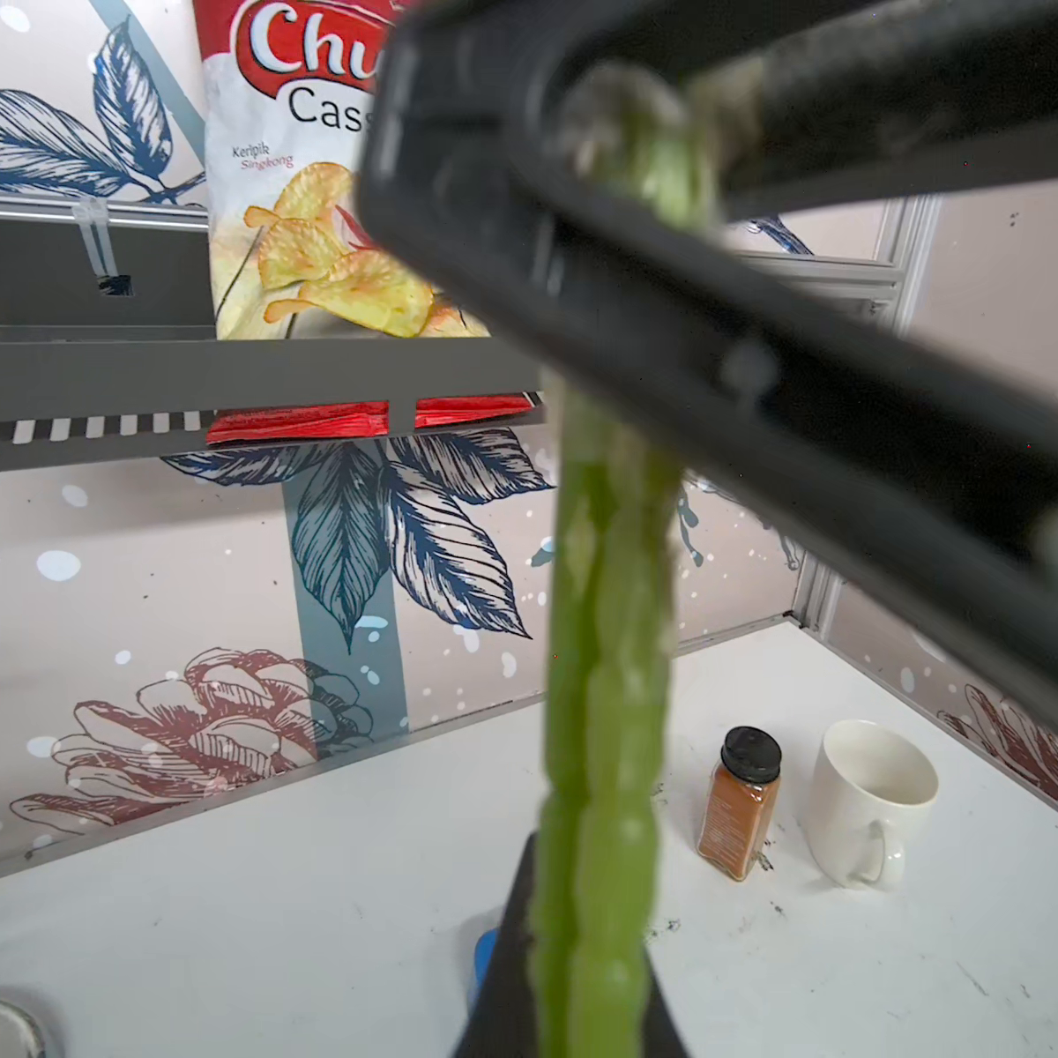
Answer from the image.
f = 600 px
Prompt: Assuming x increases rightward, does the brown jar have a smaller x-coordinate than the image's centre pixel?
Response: no

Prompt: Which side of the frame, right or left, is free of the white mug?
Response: left

